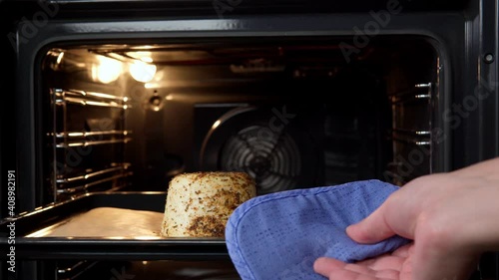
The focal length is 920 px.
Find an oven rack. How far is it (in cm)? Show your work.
Position in the image: (88, 142)
Edges: (84, 193), (90, 91)
Apparent span = sqrt((90 - 84)**2 + (193 - 91)**2) = 102 px
Actual span ~ 14.3 cm
Distance from the camera = focal length * actual span / apparent span = 920 * 14.3 / 102 = 129.0 cm
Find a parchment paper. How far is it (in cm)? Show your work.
Position in the image: (107, 224)
Edges: (27, 236), (162, 221)
Apparent span = sqrt((162 - 27)**2 + (236 - 221)**2) = 136 px
Actual span ~ 17.5 cm
Distance from the camera = focal length * actual span / apparent span = 920 * 17.5 / 136 = 118.4 cm
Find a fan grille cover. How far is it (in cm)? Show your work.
Position in the image: (262, 157)
Edges: (226, 142), (299, 172)
Apparent span = sqrt((299 - 226)**2 + (172 - 142)**2) = 79 px
Actual span ~ 12.4 cm
Distance from the camera = focal length * actual span / apparent span = 920 * 12.4 / 79 = 144.4 cm
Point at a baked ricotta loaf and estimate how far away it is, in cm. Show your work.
Position in the image: (204, 202)
Edges: (162, 224), (251, 178)
Apparent span = sqrt((251 - 162)**2 + (224 - 178)**2) = 100 px
Actual span ~ 12.2 cm
Distance from the camera = focal length * actual span / apparent span = 920 * 12.2 / 100 = 112.2 cm
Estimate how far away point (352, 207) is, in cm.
102.5
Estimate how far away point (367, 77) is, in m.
1.397
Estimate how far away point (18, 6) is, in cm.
107.5
